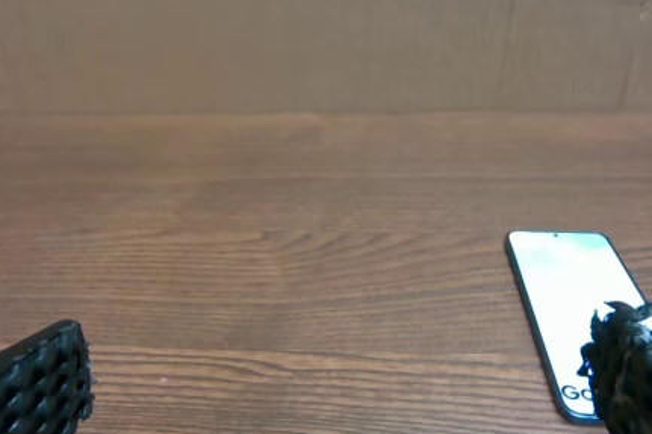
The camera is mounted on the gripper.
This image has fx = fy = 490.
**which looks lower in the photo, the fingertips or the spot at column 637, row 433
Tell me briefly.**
The spot at column 637, row 433 is lower in the photo.

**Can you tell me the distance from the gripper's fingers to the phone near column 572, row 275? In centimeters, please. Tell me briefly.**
Something like 30.0 cm.

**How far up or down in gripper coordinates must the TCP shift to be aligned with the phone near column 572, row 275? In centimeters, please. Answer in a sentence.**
Move the gripper 14.1 cm down.

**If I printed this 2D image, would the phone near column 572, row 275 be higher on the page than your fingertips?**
Yes.

